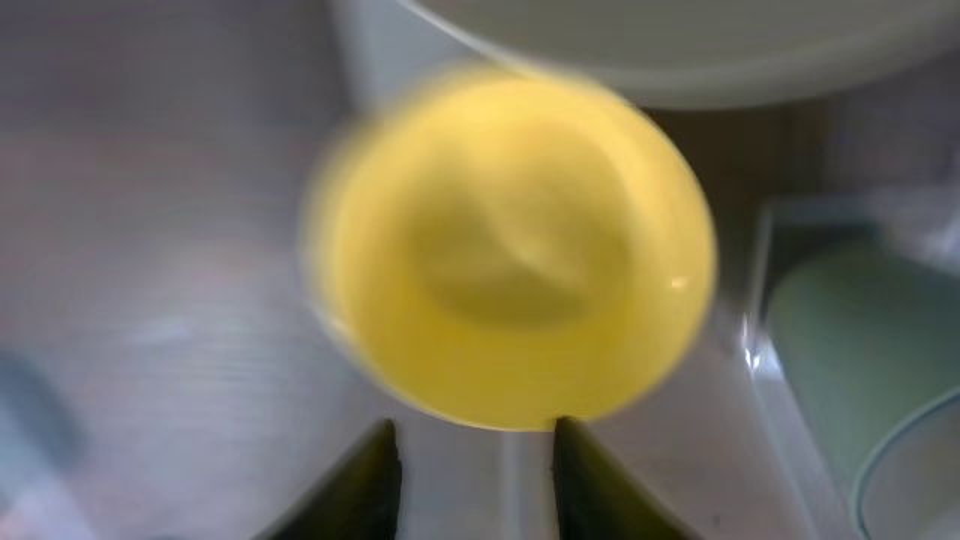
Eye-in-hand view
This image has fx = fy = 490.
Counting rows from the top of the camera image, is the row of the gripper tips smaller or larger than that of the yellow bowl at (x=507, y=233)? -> Larger.
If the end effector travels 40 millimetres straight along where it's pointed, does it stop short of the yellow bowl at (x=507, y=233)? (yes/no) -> Yes.
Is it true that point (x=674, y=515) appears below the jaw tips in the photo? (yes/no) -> Yes.
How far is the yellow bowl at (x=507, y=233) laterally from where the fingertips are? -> Right: 11 millimetres.
